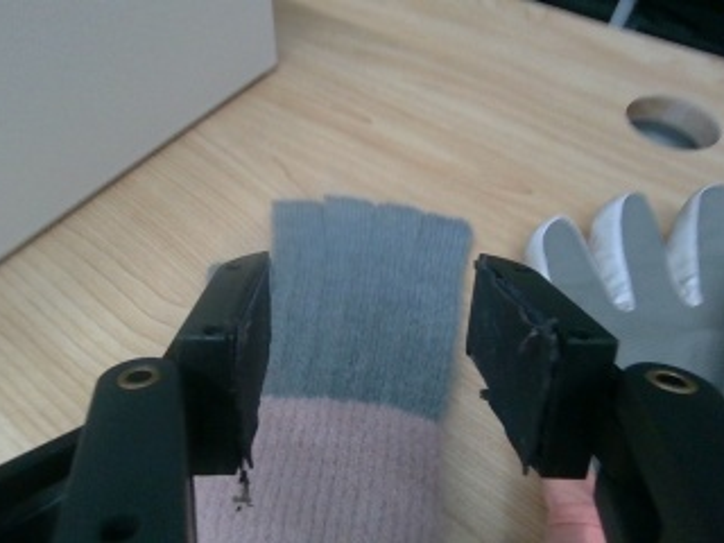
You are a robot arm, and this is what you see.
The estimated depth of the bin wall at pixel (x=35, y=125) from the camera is 19.7 centimeters.
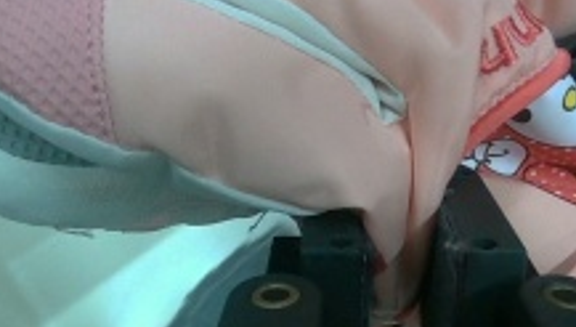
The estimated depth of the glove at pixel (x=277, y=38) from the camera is 7.9 centimeters.
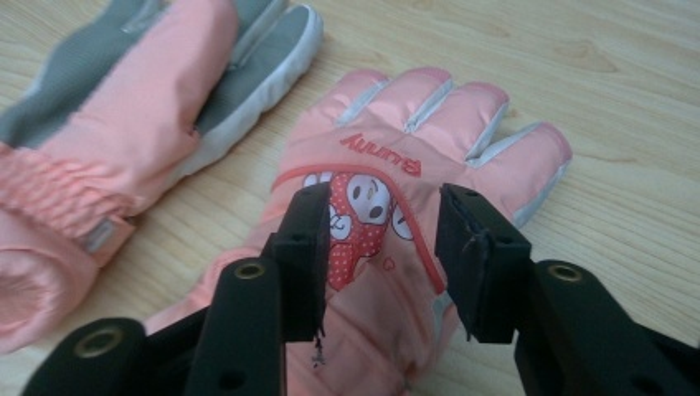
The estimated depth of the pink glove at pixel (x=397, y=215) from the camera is 12.2 centimeters.
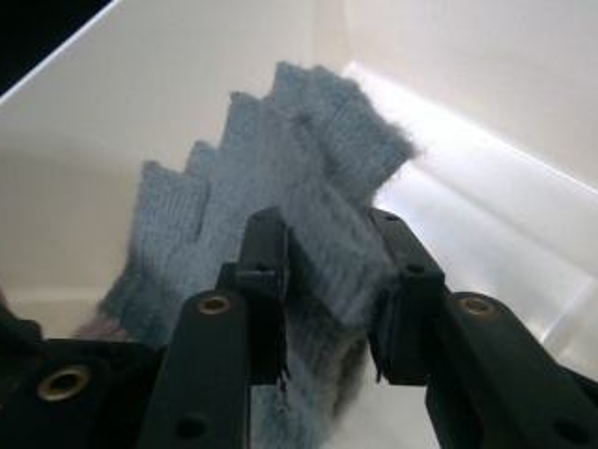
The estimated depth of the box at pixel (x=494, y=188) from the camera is 24.1 centimeters.
